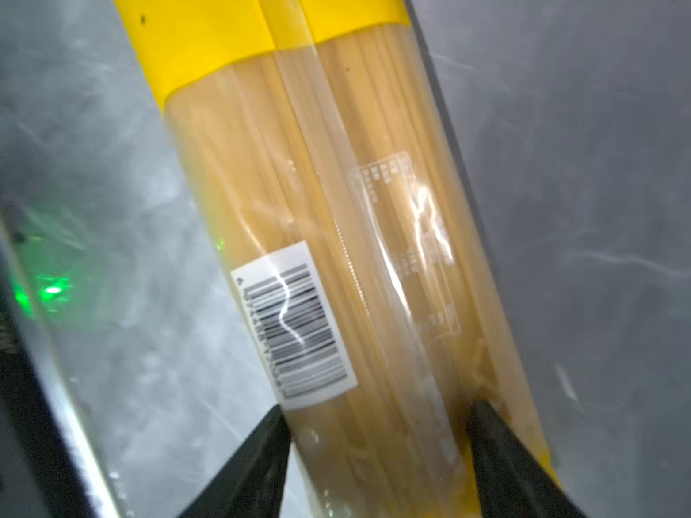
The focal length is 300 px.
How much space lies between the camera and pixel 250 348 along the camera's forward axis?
0.10 metres

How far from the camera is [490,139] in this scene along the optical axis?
8.6 centimetres

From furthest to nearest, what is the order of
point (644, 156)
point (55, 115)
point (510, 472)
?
1. point (55, 115)
2. point (644, 156)
3. point (510, 472)

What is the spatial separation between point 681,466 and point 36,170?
0.749ft

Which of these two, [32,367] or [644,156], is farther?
[32,367]

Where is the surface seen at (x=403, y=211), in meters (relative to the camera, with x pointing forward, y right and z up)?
(0.077, 0.016, 0.012)

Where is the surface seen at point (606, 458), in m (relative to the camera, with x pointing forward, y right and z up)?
(0.091, 0.086, -0.062)

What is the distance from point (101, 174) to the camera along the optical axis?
0.341 feet

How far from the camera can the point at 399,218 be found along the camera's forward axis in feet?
0.25

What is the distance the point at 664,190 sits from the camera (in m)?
0.08

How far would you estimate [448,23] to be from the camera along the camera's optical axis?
85mm

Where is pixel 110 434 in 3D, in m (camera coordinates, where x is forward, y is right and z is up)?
(0.113, -0.079, -0.055)

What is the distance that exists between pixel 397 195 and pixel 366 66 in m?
0.03

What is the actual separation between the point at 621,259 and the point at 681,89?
0.168 feet

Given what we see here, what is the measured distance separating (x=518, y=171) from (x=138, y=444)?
0.15 meters

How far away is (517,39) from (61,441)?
194 millimetres

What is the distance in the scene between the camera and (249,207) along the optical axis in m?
0.08

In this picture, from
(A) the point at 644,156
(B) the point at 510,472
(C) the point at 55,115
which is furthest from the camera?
(C) the point at 55,115

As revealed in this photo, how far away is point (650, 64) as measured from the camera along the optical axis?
7.8cm

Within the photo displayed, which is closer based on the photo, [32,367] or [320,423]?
[320,423]

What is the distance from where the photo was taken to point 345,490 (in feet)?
0.26

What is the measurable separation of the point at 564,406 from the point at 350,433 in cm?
7.1
